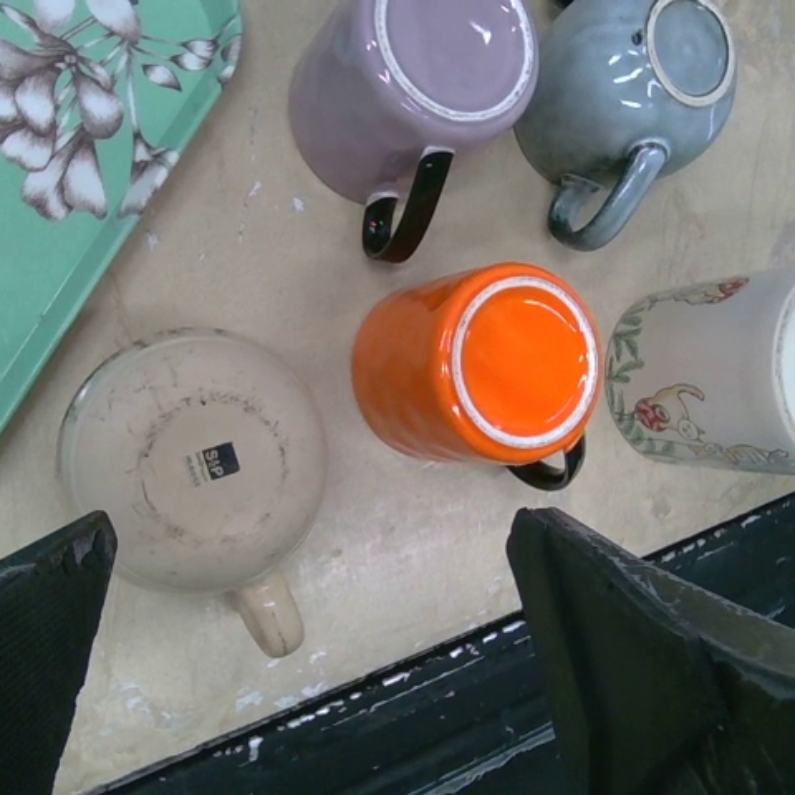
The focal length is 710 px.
Q1. Reading the photo left to right like a line of English text, do you come to the handle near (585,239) after or before the photo's centre?
A1. After

Q2. Plotting raw top-origin pixel (x, y) centers on a standard y-up chart, which point sits nearer the chart's top, the handle or the orange mug?
A2. The orange mug

Q3. Plotting raw top-origin pixel (x, y) centers on a standard y-up chart, which point sits nearer the chart's top, the handle or the orange mug?
A3. The orange mug

